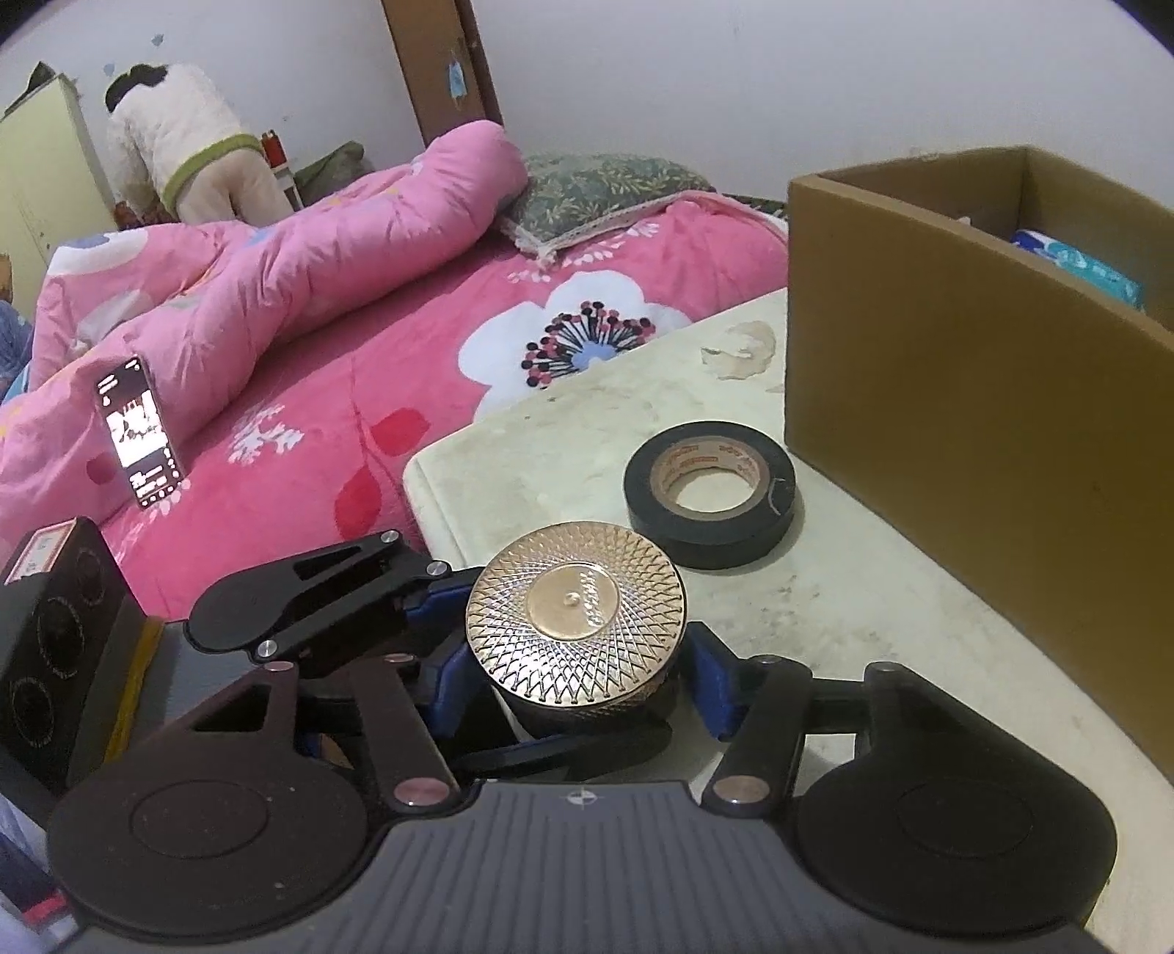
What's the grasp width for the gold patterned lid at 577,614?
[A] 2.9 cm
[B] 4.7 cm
[B] 4.7 cm
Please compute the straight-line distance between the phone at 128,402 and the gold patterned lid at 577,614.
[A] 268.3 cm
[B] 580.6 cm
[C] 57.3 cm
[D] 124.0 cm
[C] 57.3 cm
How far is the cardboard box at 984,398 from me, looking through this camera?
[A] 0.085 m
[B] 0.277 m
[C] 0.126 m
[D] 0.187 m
[C] 0.126 m
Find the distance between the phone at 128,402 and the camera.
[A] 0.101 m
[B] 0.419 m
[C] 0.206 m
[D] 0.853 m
[B] 0.419 m
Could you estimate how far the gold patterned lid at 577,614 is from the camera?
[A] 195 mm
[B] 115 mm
[B] 115 mm
